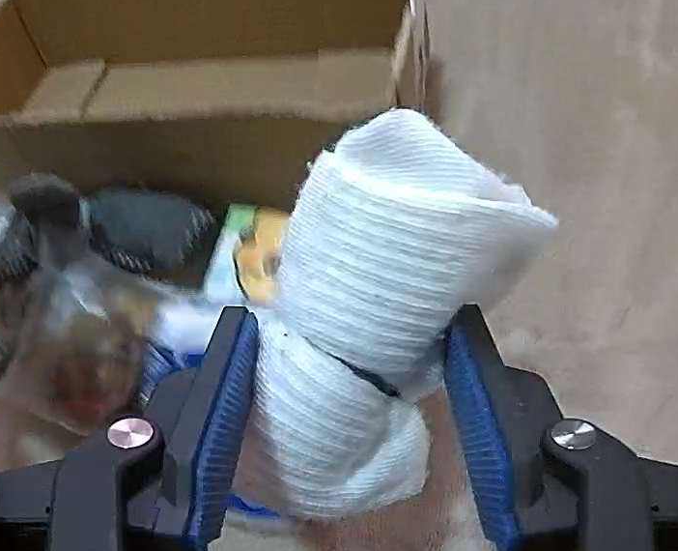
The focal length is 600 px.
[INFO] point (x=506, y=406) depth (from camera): 8.9 cm.
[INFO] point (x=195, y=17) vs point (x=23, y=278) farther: Point (x=195, y=17).
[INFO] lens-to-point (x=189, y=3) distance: 28.9 cm.
